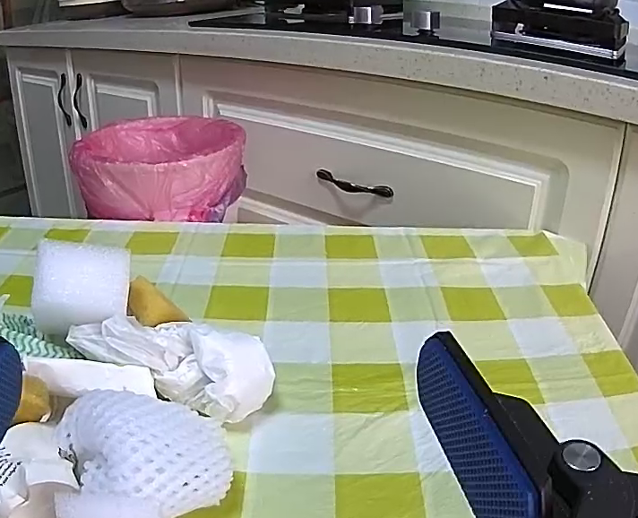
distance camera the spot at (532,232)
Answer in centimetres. The spot at (532,232) sits about 66.2 centimetres away.
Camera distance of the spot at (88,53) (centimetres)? I'd say 106.5 centimetres.
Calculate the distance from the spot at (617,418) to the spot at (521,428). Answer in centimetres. Looks like 37.3 centimetres.
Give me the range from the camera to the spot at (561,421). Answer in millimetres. Depth: 386 millimetres.
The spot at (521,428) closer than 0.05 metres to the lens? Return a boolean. False
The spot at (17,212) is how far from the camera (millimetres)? Estimated at 1688 millimetres.
